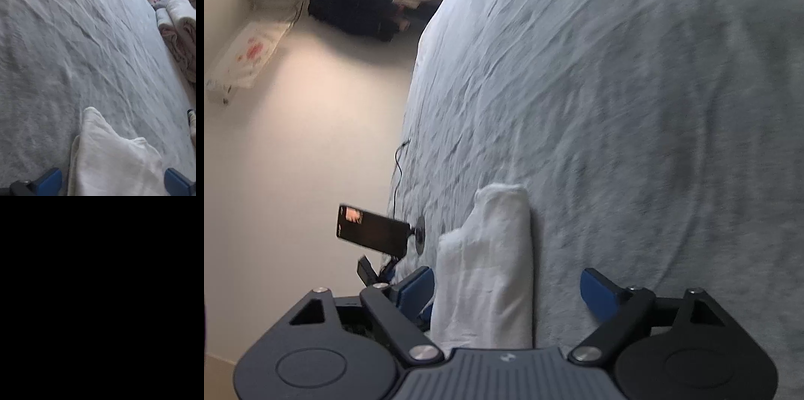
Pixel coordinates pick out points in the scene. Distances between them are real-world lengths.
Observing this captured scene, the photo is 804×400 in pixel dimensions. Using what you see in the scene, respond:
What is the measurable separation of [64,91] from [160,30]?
106.9 cm

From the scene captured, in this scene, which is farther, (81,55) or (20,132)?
(81,55)

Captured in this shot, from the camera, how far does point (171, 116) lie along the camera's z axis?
1.542 ft

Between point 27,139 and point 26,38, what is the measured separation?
0.344 feet

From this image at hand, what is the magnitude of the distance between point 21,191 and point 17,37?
14.6cm

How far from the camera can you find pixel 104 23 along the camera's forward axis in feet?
1.250

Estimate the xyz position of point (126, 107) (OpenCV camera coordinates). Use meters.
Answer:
(0.041, 0.015, 0.288)

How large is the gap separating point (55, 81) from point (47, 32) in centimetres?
6.7

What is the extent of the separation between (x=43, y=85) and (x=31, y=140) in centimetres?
5.6

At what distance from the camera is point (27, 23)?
195 mm

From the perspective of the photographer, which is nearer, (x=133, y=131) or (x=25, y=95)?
(x=25, y=95)

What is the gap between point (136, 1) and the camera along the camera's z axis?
84.9 cm

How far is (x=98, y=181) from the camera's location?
158 millimetres

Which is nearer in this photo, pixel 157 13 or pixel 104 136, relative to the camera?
pixel 104 136

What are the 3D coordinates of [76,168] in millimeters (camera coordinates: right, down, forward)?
(-19, 59, 156)

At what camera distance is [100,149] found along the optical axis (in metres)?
0.176

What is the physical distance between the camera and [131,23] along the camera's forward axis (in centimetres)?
57.0

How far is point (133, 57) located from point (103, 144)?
0.284 meters

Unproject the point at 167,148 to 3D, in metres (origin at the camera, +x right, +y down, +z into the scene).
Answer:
(0.139, 0.098, 0.362)

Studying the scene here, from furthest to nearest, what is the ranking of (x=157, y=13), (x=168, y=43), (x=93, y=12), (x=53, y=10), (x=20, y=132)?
(x=157, y=13) → (x=168, y=43) → (x=93, y=12) → (x=53, y=10) → (x=20, y=132)

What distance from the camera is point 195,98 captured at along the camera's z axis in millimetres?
998

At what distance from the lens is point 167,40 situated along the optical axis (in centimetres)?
109.0

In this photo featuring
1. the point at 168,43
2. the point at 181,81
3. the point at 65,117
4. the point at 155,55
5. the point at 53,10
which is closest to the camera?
the point at 65,117
